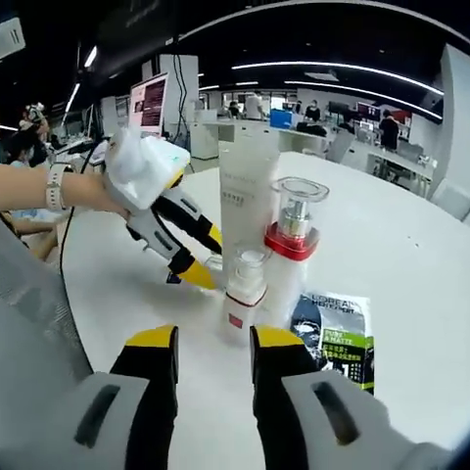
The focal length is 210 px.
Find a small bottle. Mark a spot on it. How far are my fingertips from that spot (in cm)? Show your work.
Where the fingertips would meet: pixel (232, 320), depth ≈ 12.8 cm
Small bottle: pixel (245, 281), depth ≈ 14.8 cm
Forward = object depth - fingertip depth = 14.8 - 12.8 = 2.0 cm
Right of the fingertips ≈ 1.0 cm
Down from the fingertips ≈ -2.2 cm
Straight-line distance = sqrt(forward^2 + right^2 + down^2) = sqrt(2.0^2 + 1.0^2 + (-2.2)^2) = 3.1 cm
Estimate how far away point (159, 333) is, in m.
0.095
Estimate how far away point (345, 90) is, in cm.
330.6
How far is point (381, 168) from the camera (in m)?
2.307
